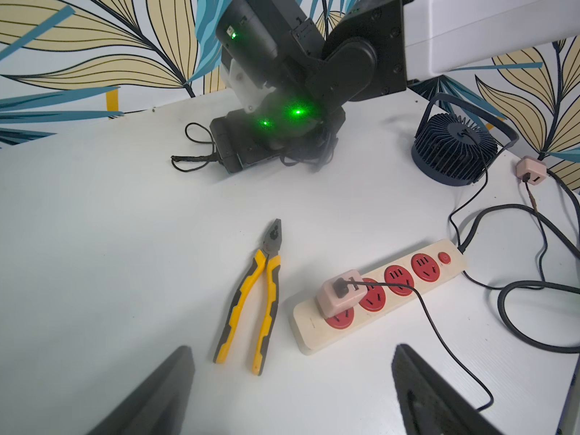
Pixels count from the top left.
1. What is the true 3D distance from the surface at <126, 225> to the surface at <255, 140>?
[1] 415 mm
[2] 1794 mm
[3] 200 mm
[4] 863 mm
[3]
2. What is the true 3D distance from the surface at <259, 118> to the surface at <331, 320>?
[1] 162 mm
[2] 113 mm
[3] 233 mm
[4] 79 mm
[3]
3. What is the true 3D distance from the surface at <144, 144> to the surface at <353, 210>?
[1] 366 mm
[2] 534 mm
[1]
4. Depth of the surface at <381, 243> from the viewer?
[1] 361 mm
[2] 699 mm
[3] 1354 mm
[1]
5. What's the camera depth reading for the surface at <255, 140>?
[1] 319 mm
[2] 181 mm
[1]
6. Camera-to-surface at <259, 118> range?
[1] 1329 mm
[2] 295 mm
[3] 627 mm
[2]
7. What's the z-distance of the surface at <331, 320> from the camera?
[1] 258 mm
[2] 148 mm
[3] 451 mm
[1]
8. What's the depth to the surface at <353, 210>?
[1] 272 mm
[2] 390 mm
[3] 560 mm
[2]
